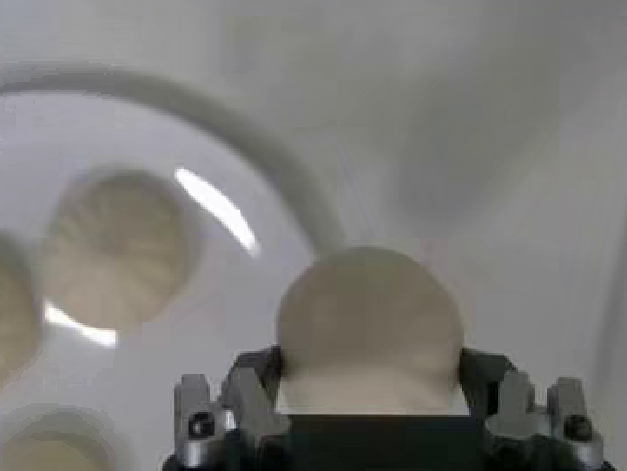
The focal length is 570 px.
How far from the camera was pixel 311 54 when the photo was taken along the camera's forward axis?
0.376 m

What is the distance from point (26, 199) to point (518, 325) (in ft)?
1.090

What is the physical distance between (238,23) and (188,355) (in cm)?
21.3

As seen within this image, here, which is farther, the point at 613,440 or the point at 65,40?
the point at 613,440

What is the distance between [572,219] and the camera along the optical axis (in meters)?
0.409

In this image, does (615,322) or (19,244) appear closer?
(19,244)

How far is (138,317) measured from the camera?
352mm

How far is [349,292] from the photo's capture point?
0.222 meters

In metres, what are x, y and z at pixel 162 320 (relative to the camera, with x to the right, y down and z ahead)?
(-0.093, 0.052, 0.357)

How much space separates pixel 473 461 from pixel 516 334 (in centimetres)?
28.1

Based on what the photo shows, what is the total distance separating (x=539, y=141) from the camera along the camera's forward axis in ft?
1.327

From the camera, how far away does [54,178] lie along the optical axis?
0.337 metres

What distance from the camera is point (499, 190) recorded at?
40.0cm

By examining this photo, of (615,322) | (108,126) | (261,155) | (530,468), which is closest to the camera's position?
(530,468)

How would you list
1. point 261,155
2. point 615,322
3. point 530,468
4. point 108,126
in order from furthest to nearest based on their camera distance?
1. point 615,322
2. point 261,155
3. point 108,126
4. point 530,468

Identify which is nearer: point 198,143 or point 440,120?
point 198,143

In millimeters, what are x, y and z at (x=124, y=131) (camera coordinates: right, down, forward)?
(-108, -60, 330)

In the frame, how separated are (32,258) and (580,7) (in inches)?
16.24

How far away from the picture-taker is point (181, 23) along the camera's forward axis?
1.185 ft

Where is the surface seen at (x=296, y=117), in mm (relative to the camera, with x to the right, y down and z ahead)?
(-11, -78, 375)

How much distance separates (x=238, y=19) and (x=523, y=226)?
243mm

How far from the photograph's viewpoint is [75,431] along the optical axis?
13.73 inches

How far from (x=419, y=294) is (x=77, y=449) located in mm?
243
